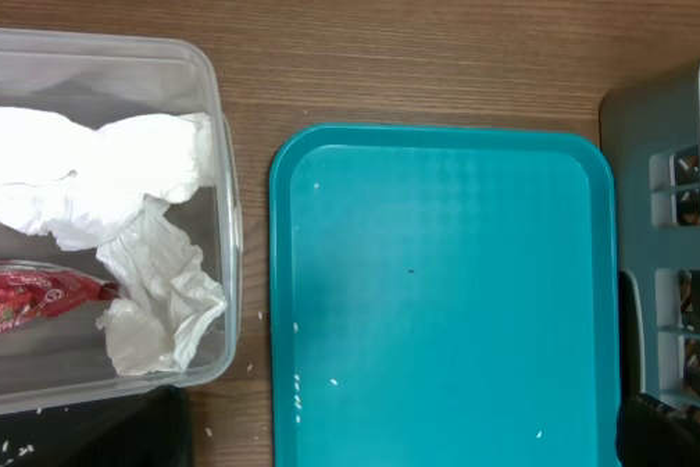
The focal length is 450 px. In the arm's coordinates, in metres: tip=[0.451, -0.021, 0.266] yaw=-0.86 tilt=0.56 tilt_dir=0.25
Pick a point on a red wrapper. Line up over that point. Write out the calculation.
Red wrapper: pixel (11, 291)
Going straight down, the gripper lands at: (310, 307)
Gap right in the picture ~ -0.166 m
Gap up in the picture ~ 0.016 m
Picture right, in the arm's axes = (cos(yaw), sin(yaw)) = (cos(-0.86), sin(-0.86)) = (0.652, -0.758)
Picture up, in the arm's axes = (-sin(yaw), cos(yaw)) = (0.758, 0.652)
Move = gap right * picture right + gap up * picture up = -0.166 * (0.652, -0.758) + 0.016 * (0.758, 0.652) = (-0.096, 0.136) m
New position = tip + move = (0.451, -0.021) + (-0.096, 0.136) = (0.355, 0.115) m
Length of the move = sqrt((-0.096)**2 + 0.136**2) = 0.166 m
Lined up before the move (within 0.02 m)? 0.166 >= 0.02, so no
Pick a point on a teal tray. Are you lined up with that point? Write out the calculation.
Teal tray: pixel (445, 338)
Going straight down, the gripper lands at: (310, 307)
Gap right in the picture ~ 0.113 m
Gap up in the picture ~ -0.028 m
Picture right, in the arm's axes = (cos(yaw), sin(yaw)) = (cos(-0.86), sin(-0.86)) = (0.652, -0.758)
Picture up, in the arm's axes = (-sin(yaw), cos(yaw)) = (0.758, 0.652)
Move = gap right * picture right + gap up * picture up = 0.113 * (0.652, -0.758) + (-0.028) * (0.758, 0.652) = (0.052, -0.104) m
New position = tip + move = (0.451, -0.021) + (0.052, -0.104) = (0.503, -0.125) m
Length of the move = sqrt(0.052**2 + (-0.104)**2) = 0.116 m
Lined up (within 0.02 m)? 0.116 >= 0.02, so no
